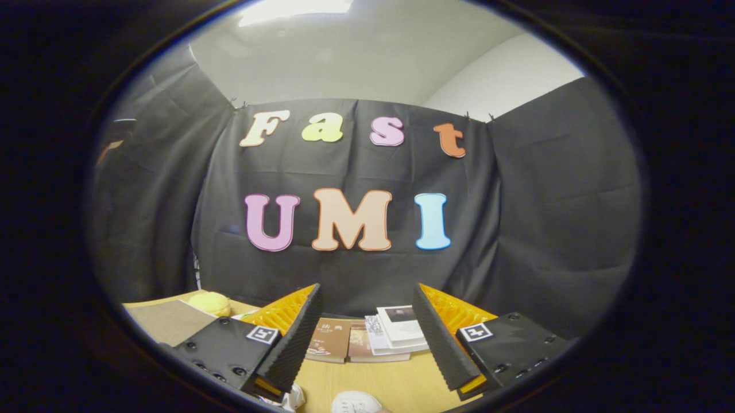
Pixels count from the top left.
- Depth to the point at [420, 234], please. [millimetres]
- about 864 millimetres
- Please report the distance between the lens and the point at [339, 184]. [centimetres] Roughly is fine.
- about 89 centimetres
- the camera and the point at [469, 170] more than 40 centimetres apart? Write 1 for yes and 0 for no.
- 1
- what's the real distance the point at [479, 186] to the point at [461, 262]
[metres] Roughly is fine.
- about 0.47 metres
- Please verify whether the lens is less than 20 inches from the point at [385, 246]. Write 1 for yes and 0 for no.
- 0
